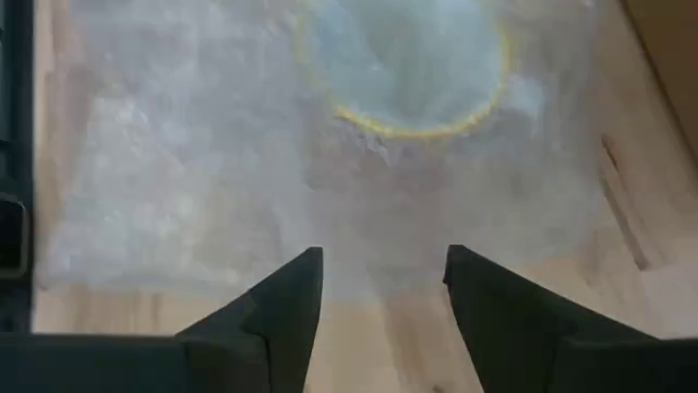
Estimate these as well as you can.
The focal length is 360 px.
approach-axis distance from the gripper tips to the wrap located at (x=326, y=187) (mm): 132
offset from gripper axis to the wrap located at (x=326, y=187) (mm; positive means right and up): [-26, -22]
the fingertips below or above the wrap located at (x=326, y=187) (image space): below
